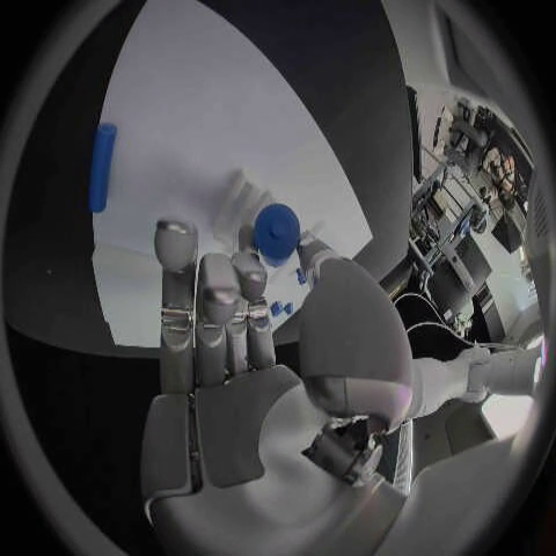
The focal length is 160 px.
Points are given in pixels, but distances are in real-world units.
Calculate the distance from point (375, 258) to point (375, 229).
approx. 13.2cm

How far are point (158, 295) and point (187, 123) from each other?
approx. 16.7cm

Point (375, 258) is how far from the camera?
approx. 36.8cm

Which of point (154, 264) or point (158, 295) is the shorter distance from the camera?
point (154, 264)

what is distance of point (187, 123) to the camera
approx. 7.4cm

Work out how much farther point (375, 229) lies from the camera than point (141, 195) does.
approx. 17.4cm

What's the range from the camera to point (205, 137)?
approx. 8.6cm

